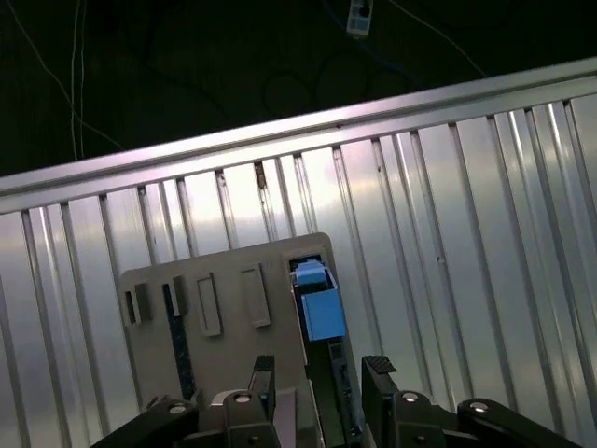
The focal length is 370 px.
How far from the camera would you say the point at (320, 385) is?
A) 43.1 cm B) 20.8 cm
B)
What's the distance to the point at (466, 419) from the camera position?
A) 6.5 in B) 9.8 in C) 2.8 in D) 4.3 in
D)
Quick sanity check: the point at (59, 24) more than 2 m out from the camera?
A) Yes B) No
B)
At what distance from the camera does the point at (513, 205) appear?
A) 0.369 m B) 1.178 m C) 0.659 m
A)
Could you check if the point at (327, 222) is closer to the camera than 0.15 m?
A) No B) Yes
A)
